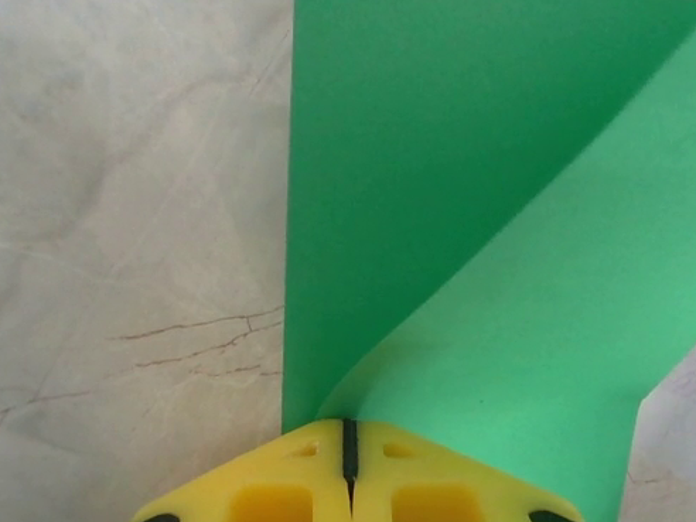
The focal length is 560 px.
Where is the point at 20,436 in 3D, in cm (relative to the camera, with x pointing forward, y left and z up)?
(6.9, 4.0, -2.2)

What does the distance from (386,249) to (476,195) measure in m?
0.02

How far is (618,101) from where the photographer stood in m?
0.11

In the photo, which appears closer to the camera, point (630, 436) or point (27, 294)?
point (27, 294)

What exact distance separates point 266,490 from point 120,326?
2.8cm

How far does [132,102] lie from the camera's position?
68 millimetres

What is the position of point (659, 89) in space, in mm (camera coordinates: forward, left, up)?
(115, -65, 36)

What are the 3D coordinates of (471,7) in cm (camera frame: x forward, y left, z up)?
(9.1, -2.1, 4.2)

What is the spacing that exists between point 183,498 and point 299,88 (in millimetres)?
56

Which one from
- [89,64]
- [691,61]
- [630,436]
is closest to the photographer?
[89,64]

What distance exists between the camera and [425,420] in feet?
0.34

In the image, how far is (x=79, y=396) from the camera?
7.2cm

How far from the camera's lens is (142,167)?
70mm

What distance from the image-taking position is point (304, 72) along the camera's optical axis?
0.259ft

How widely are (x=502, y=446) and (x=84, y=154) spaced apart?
0.326ft

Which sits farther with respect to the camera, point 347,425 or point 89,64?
point 347,425

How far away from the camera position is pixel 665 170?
121 millimetres

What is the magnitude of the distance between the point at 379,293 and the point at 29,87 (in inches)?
2.28

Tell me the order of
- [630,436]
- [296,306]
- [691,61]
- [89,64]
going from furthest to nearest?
1. [630,436]
2. [691,61]
3. [296,306]
4. [89,64]

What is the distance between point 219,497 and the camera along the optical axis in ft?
0.22

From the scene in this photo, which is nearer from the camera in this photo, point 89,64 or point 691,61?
point 89,64

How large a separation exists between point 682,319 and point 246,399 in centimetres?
12.6

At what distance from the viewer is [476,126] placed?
0.10 metres
